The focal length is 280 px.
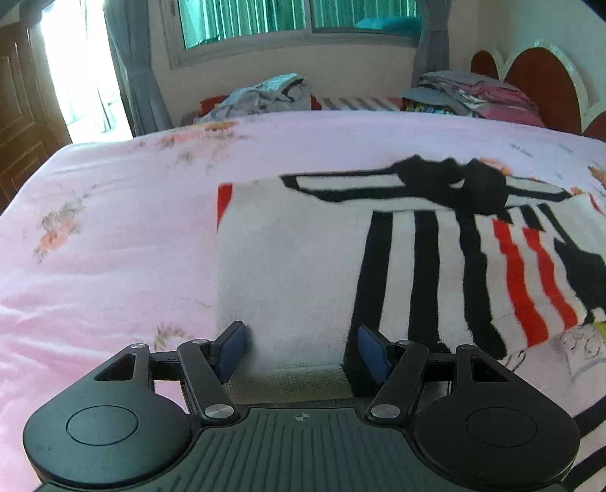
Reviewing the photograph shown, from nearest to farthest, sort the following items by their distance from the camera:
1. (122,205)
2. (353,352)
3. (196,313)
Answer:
(353,352)
(196,313)
(122,205)

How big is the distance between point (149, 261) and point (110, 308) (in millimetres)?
51

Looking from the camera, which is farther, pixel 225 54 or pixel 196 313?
pixel 225 54

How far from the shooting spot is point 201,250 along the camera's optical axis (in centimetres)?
20.9

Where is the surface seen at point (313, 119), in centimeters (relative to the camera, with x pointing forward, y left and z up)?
(41.8, -1.7, 23.2)

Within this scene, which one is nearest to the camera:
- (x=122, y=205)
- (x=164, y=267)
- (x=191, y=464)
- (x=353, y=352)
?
(x=191, y=464)

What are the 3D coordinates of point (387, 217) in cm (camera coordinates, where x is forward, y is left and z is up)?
(22.1, -6.8, 3.7)

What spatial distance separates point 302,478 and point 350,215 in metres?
0.20

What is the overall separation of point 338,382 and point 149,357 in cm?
8.7

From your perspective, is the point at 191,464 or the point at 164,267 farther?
the point at 164,267

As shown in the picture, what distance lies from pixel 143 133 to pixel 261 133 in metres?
1.52

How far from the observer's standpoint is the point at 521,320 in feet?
0.48

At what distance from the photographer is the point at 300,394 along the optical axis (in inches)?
5.01

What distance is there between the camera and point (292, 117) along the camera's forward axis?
42.9cm

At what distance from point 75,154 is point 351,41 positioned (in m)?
1.67

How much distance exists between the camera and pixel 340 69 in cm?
144.4

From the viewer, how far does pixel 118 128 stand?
241.1cm

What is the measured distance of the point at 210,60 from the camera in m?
1.32

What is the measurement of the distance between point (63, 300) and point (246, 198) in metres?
0.19

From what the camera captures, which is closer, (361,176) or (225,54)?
(361,176)

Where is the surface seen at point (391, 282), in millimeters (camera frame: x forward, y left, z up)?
(174, -56, -13)

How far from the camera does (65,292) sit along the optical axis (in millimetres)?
185

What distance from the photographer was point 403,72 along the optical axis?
4.840 ft
